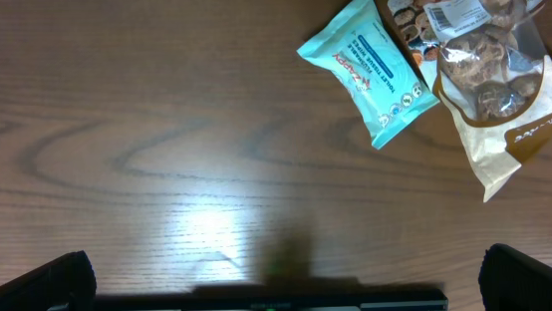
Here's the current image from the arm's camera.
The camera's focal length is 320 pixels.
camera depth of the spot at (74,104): 33.7 centimeters
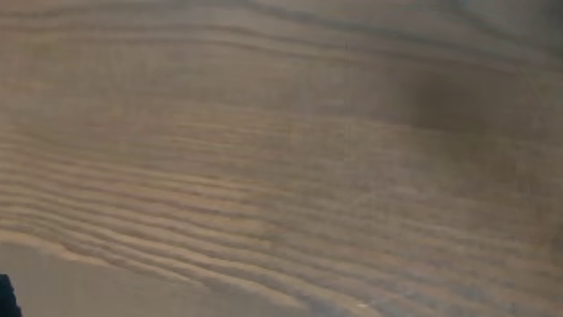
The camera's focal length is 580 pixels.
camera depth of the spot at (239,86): 48.1 centimeters
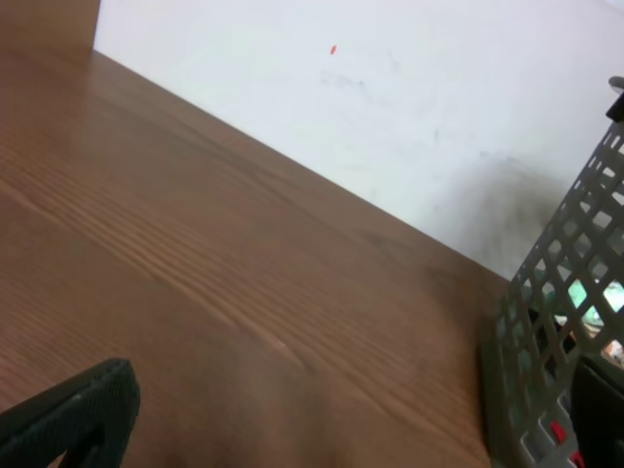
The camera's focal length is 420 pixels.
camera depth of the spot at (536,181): 55.2 centimeters
